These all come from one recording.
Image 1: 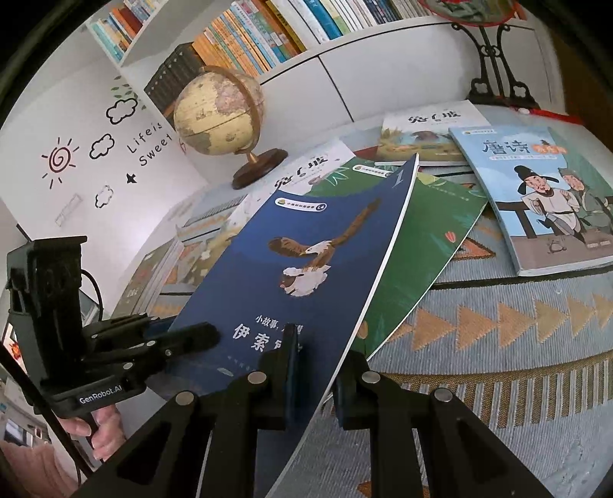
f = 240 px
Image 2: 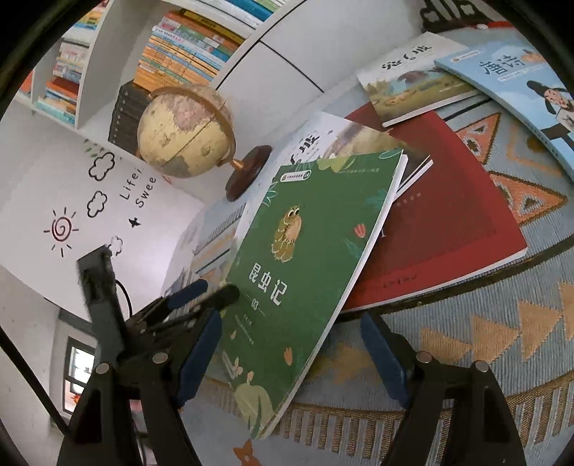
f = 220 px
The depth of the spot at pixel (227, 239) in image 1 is 320 mm.
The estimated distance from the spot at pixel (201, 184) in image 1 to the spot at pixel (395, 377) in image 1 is 2208 mm.
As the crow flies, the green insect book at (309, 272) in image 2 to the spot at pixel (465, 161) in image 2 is 131 mm.
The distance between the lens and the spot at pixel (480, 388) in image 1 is 88 mm.
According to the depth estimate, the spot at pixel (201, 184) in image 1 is 1881 mm from the camera.
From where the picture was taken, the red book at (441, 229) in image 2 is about 100 mm away.
